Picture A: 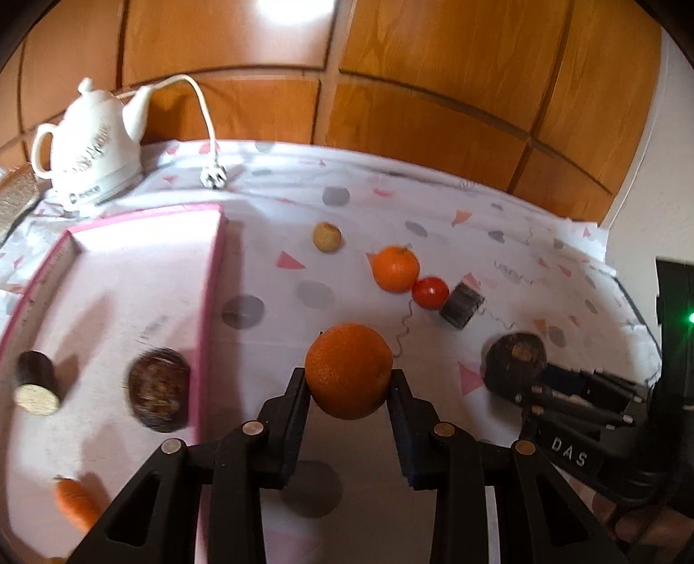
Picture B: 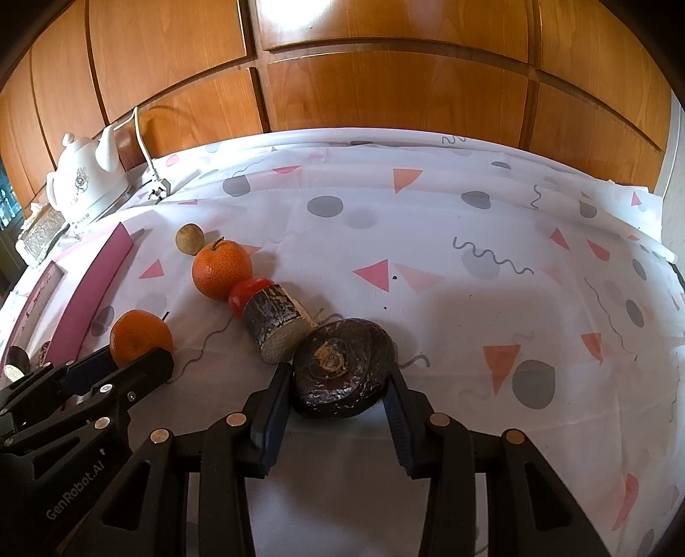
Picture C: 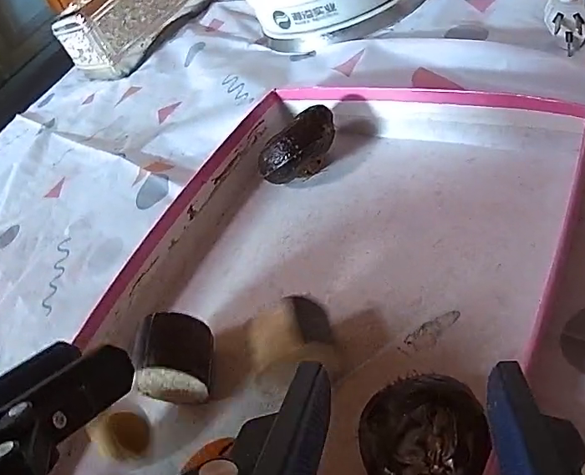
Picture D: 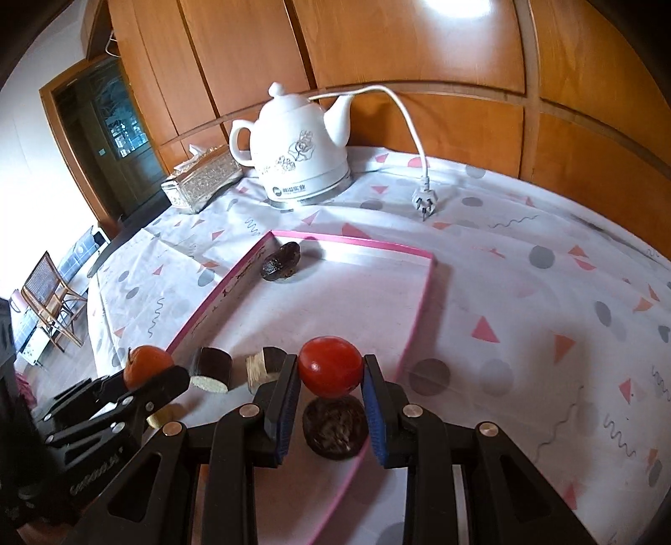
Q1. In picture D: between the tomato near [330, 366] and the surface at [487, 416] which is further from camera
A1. Comparing the tomato near [330, 366] with the surface at [487, 416], the object at greater depth is the surface at [487, 416].

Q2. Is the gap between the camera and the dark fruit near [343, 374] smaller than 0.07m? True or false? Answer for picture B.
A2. False

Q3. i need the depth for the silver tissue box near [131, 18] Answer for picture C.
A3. From where the picture was taken, the silver tissue box near [131, 18] is about 0.530m away.

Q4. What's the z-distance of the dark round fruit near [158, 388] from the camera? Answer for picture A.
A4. In camera coordinates, the dark round fruit near [158, 388] has a depth of 0.101m.

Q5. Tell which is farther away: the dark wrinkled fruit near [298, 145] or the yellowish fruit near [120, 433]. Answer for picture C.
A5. Between the dark wrinkled fruit near [298, 145] and the yellowish fruit near [120, 433], the one lying at greater depth is the dark wrinkled fruit.

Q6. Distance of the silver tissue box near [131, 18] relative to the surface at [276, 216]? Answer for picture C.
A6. The 3D distance between the surface at [276, 216] and the silver tissue box near [131, 18] comes to 0.395m.

